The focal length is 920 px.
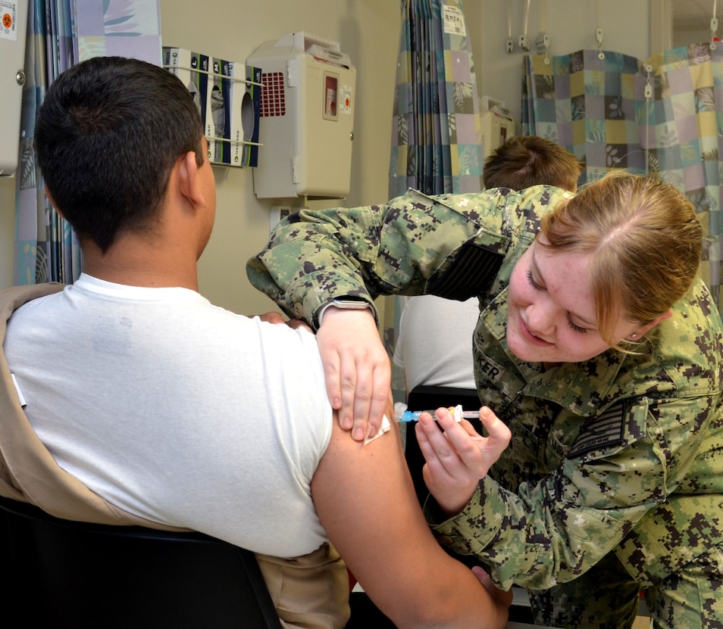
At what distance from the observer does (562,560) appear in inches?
45.4

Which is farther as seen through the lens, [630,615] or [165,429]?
[630,615]

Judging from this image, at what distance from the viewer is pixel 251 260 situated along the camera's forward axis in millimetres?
1417

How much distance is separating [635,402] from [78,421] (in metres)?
0.68

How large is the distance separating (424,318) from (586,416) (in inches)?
43.7

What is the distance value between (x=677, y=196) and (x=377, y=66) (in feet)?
8.83

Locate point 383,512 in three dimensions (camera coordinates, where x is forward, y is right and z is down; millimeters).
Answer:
(1024, 25, 222)

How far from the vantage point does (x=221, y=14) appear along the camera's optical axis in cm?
271

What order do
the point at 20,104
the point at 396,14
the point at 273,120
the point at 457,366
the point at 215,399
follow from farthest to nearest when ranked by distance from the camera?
the point at 396,14 → the point at 273,120 → the point at 457,366 → the point at 20,104 → the point at 215,399

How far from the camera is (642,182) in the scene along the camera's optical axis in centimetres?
116

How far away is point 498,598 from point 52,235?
3.67ft

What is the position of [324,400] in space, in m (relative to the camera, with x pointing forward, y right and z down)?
(1.01, -0.04, 0.10)

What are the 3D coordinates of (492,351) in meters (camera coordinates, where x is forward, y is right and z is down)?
(1.36, 0.19, 0.05)

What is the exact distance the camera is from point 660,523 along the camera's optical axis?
1.32 metres

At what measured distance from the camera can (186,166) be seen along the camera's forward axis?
1.13 metres

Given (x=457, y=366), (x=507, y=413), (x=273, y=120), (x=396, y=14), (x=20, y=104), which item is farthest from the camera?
(x=396, y=14)

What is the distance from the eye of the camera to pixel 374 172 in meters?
3.72

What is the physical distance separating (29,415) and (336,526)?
0.39 metres

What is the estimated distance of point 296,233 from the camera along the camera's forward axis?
53.9 inches

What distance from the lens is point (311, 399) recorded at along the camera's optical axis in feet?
3.30

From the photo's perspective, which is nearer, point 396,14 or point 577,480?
point 577,480

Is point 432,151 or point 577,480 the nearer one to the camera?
point 577,480

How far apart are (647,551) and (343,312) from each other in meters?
0.58
